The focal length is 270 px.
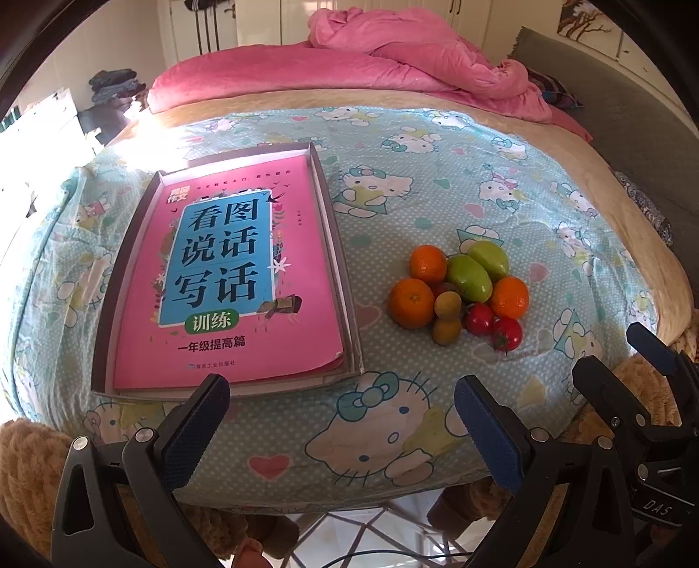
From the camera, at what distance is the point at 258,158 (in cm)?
31.1

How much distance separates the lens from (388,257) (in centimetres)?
26.2

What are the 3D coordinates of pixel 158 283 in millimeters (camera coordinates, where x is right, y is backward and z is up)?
(-184, -221, 16)

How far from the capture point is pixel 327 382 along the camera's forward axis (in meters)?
0.176

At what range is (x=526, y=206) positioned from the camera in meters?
0.332

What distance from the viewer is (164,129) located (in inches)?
16.71

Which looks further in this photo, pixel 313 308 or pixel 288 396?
pixel 313 308

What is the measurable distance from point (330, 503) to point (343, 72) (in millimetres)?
872

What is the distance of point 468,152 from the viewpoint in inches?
15.71

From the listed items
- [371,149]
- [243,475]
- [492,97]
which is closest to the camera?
[243,475]

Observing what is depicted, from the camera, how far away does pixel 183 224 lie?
26.3 centimetres

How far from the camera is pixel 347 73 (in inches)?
21.68

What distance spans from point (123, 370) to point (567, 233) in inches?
23.92

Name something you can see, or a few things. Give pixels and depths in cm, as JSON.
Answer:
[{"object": "flat tray", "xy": [126, 244], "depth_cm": 21.8}, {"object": "bed", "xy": [437, 197], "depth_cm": 32.1}, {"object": "pink book", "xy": [223, 280], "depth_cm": 22.7}, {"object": "oranges", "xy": [411, 301], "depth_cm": 21.0}, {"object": "red tomatoes", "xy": [507, 334], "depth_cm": 20.1}]

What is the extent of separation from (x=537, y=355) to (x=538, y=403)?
47mm

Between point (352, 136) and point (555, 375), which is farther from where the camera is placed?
point (352, 136)

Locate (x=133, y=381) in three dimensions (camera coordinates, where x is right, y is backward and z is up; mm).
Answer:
(-180, -171, -70)

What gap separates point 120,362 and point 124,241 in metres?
0.129
